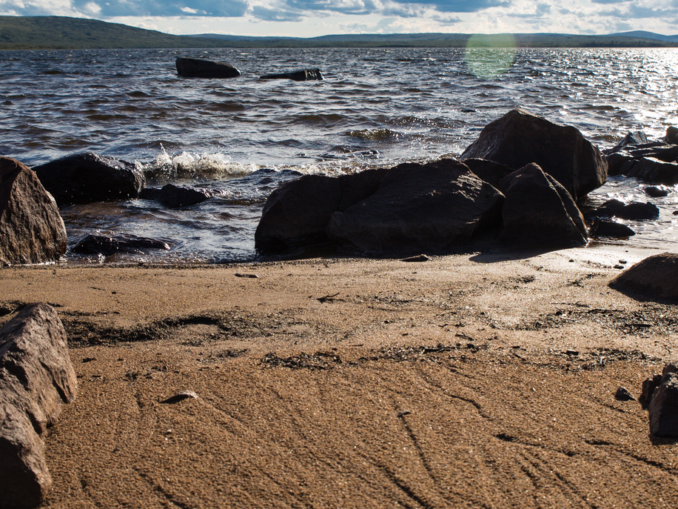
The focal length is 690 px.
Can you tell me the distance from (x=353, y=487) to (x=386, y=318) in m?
1.67

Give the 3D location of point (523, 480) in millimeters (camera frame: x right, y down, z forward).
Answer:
(571, 698, 2107)

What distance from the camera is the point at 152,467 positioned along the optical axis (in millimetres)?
2195

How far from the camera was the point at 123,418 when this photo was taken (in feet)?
8.23

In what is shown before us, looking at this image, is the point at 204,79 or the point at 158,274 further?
the point at 204,79

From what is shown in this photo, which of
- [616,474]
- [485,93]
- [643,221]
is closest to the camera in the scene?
[616,474]

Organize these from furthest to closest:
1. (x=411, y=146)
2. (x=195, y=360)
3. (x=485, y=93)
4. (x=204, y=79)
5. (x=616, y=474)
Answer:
(x=204, y=79), (x=485, y=93), (x=411, y=146), (x=195, y=360), (x=616, y=474)

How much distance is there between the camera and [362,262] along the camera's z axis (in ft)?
17.6

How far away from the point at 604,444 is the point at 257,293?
8.09ft

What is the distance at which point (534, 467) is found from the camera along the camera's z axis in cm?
217

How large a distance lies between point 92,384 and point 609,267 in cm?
375

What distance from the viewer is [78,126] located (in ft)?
45.5

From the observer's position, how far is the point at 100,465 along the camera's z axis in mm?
2203

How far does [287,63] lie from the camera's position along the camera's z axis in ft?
176

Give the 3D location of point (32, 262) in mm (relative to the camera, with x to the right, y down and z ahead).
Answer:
(-2410, 65, 5435)

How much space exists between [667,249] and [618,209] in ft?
5.50

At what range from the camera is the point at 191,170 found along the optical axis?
9955 millimetres

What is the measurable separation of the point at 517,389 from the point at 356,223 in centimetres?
347

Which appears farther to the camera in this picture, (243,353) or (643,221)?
(643,221)

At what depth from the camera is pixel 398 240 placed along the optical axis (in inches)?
232

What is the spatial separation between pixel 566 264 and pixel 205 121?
1144 centimetres

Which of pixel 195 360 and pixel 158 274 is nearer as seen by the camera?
pixel 195 360

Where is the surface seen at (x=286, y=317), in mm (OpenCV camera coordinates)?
(-285, 345, 3761)
